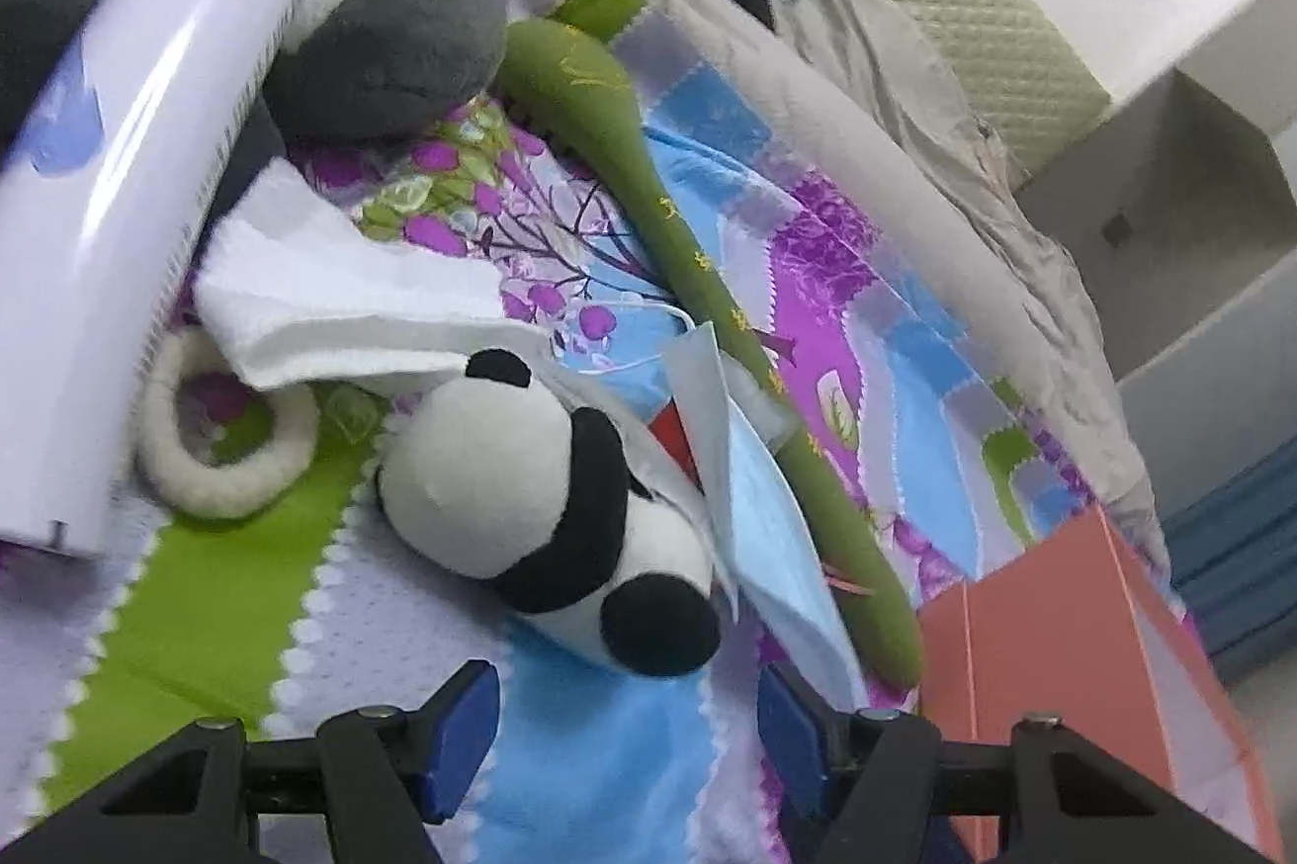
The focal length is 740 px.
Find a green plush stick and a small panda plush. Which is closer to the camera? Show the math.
Green plush stick: pixel (562, 79), depth ≈ 37.9 cm
Small panda plush: pixel (519, 489), depth ≈ 19.7 cm
Depths: 19.7 < 37.9
Answer: small panda plush
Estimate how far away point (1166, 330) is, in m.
1.571
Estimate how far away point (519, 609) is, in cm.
21.1
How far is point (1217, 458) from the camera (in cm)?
178.4
